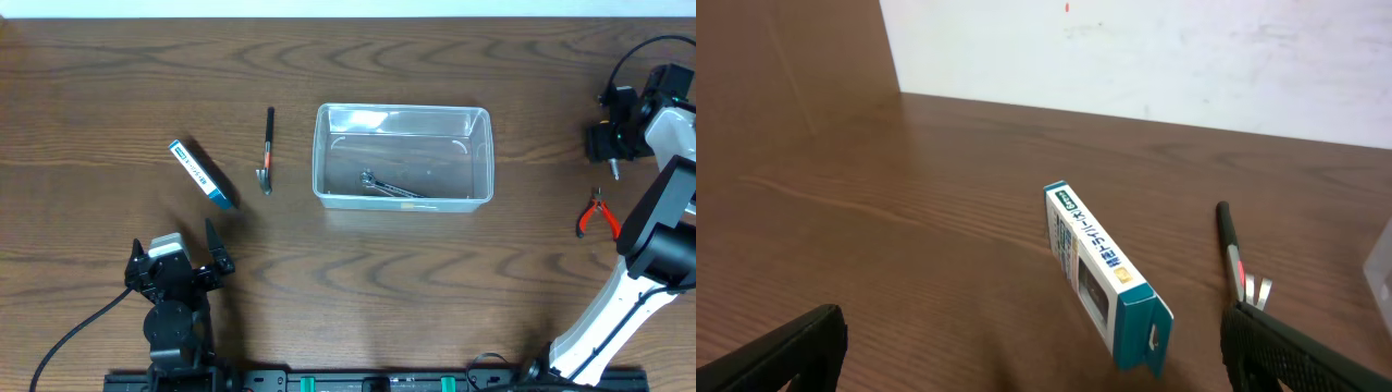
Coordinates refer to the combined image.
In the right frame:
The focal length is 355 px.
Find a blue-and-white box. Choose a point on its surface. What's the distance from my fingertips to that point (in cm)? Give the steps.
Where the fingertips would meet: at (1042, 321), depth ≈ 9.5 cm
Blue-and-white box: at (1104, 274), depth ≈ 22.2 cm
Forward = object depth − fingertip depth = 22.2 − 9.5 = 12.7 cm
Right of the fingertips ≈ 3.7 cm
Down from the fingertips ≈ 1.5 cm
Total distance = √(forward² + right² + down²) = √(12.7² + 3.7² + 1.5²) = 13.3 cm
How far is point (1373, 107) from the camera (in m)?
0.487
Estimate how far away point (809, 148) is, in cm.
53.0
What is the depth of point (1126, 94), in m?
0.587
